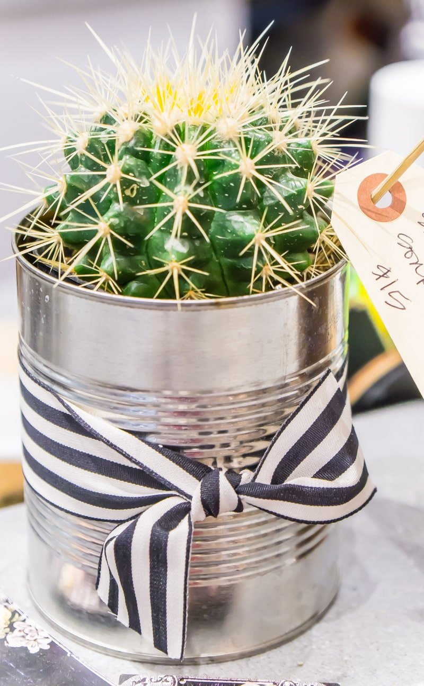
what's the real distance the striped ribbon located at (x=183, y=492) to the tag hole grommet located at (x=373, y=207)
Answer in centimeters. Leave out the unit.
10.6

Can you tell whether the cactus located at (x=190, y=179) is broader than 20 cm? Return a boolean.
False

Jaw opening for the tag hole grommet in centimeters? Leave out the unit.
1.6

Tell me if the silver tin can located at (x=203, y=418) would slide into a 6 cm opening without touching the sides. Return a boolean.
False

